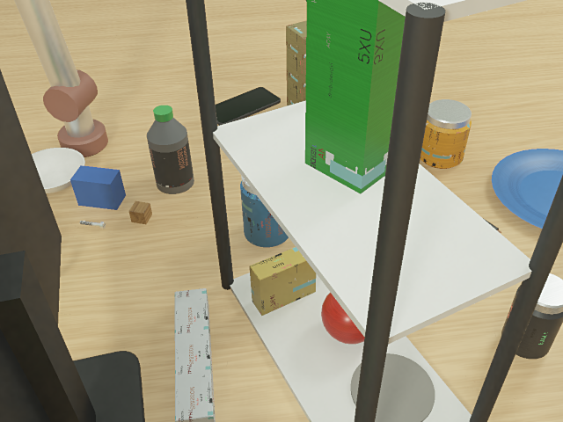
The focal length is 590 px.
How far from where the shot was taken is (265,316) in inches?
31.18

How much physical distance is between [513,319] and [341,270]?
0.17 meters

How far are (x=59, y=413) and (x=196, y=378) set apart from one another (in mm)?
163

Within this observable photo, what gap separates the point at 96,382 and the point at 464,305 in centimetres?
46.5

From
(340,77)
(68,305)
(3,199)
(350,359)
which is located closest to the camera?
(340,77)

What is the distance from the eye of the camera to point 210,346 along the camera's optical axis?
2.479 ft

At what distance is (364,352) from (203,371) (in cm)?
30.8

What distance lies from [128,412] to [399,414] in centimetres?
31.5

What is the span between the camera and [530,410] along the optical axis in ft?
2.27

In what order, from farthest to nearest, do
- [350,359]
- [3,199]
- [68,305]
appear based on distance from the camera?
[68,305] → [350,359] → [3,199]

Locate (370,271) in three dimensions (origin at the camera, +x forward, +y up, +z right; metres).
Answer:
(0.501, -0.051, 0.076)

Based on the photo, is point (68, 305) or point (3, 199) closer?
point (3, 199)

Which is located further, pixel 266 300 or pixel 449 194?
pixel 266 300

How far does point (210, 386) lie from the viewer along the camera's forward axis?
684 mm

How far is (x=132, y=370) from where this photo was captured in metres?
0.73

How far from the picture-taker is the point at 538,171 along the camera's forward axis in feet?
3.36

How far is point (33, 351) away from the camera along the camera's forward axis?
1.686ft

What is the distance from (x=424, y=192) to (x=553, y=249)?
0.14m

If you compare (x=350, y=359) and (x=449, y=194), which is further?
(x=350, y=359)

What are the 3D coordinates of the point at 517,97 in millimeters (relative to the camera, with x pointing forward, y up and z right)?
(1218, 236, 488)

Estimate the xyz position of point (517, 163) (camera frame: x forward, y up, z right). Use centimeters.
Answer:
(103.0, 8.2, 41.3)

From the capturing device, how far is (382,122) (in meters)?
0.54

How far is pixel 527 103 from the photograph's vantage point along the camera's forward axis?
120.0 cm
